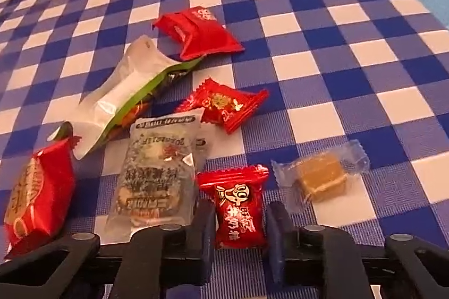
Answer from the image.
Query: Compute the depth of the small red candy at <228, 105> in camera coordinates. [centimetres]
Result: roughly 22.2 centimetres
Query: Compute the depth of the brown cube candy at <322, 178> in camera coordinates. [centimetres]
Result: roughly 18.8 centimetres
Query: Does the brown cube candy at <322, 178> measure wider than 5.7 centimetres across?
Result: no
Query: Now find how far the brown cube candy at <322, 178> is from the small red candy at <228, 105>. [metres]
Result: roughly 0.067 metres
